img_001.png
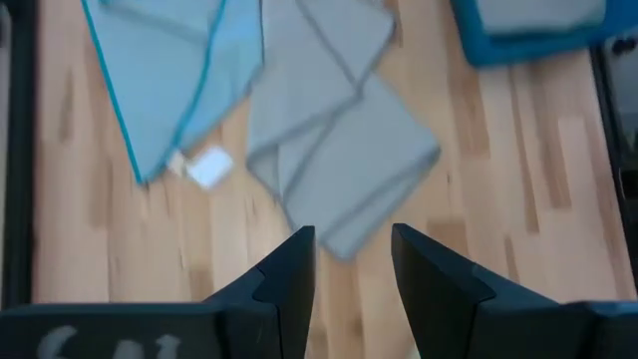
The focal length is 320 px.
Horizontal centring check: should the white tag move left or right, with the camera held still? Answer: right
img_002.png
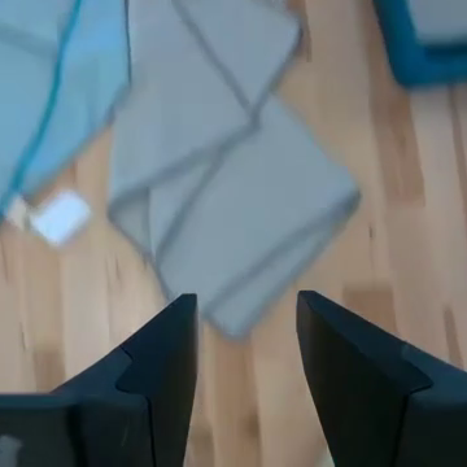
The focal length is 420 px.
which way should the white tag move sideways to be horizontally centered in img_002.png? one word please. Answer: right
